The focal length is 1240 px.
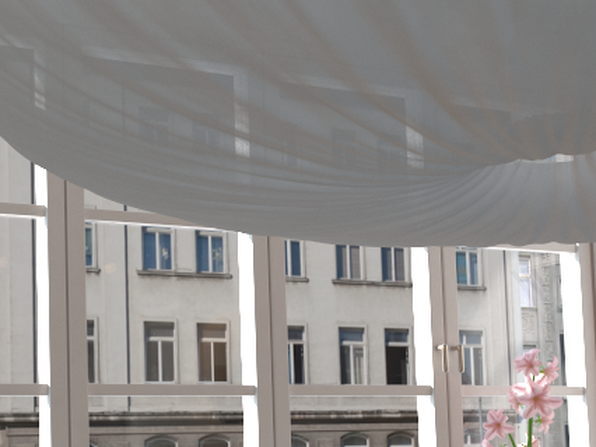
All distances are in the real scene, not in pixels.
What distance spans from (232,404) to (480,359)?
10697 millimetres

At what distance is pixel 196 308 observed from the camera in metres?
53.8

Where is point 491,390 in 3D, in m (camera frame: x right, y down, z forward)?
(0.68, 0.59, 4.38)

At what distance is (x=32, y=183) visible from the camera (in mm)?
54752

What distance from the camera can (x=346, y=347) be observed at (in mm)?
53163

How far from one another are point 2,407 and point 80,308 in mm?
51319

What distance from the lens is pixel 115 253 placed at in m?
54.4

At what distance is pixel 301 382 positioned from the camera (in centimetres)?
5294

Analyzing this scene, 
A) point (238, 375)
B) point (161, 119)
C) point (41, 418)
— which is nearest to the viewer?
point (161, 119)

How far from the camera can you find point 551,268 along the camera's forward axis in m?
59.2

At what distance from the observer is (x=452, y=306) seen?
14.2ft

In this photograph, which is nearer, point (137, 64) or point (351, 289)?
point (137, 64)

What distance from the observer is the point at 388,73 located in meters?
1.10

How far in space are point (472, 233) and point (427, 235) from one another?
6cm

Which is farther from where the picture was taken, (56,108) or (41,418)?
(41,418)

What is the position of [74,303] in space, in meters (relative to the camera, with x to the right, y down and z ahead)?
(-0.66, 0.24, 3.63)

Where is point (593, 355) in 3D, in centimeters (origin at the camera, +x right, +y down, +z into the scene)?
(109, 49, 463)

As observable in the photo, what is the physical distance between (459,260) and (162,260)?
12848mm

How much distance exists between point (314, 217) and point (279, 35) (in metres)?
0.54

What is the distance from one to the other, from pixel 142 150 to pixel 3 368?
53.8 m

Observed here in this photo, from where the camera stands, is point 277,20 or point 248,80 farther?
point 248,80

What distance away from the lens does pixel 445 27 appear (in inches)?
40.6

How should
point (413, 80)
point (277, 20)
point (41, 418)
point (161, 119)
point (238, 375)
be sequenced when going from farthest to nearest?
point (238, 375), point (41, 418), point (161, 119), point (413, 80), point (277, 20)
